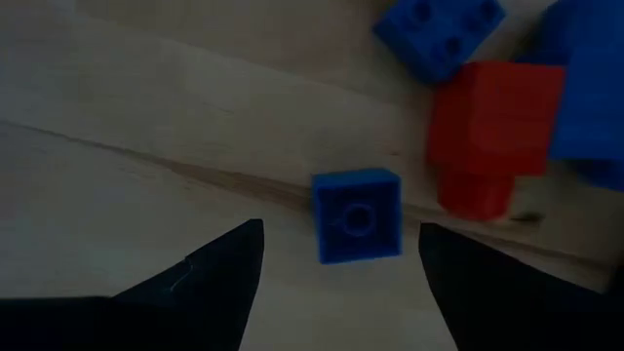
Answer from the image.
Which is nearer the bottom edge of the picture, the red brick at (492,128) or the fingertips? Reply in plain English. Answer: The fingertips are closer to the bottom edge than the red brick at (492,128).
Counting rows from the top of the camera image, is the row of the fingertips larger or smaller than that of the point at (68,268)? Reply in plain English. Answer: The row number is smaller for the fingertips.
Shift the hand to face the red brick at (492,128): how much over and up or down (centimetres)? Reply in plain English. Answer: The planar move that aligns the end effector with the red brick at (492,128) is 5.2 centimeters to the right and 3.3 centimeters up.
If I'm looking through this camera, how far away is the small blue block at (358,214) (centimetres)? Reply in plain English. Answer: From the viewpoint of this photo, the small blue block at (358,214) is 12.5 centimeters away.
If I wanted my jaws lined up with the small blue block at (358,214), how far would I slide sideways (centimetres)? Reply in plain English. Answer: The left/right displacement of the small blue block at (358,214) relative to the tool tip is 0.6 centimeters to the right.
